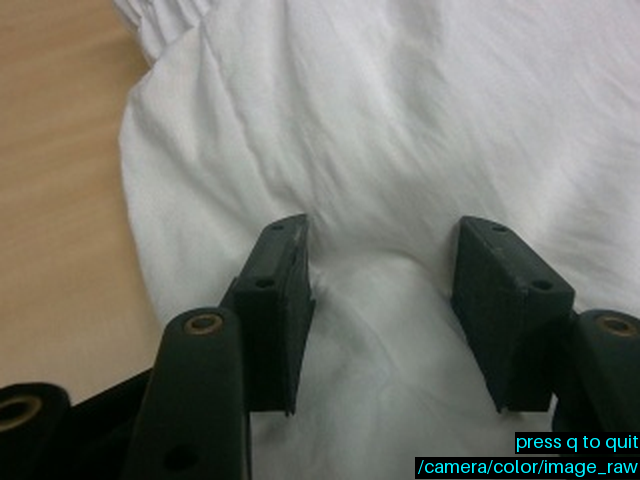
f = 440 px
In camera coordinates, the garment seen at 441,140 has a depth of 10.7 centimetres.
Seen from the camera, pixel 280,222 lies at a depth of 9.9 centimetres.
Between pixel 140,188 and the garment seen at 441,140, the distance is 7.6 centimetres.
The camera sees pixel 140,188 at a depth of 11.2 centimetres.
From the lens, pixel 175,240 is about 10.3 centimetres away.
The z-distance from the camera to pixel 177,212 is 10.7 centimetres.
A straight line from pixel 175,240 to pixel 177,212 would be 0.8 centimetres long.
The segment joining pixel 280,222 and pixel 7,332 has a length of 7.4 centimetres.
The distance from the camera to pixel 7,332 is 11.0 centimetres.
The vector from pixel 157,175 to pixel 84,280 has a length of 3.4 centimetres.
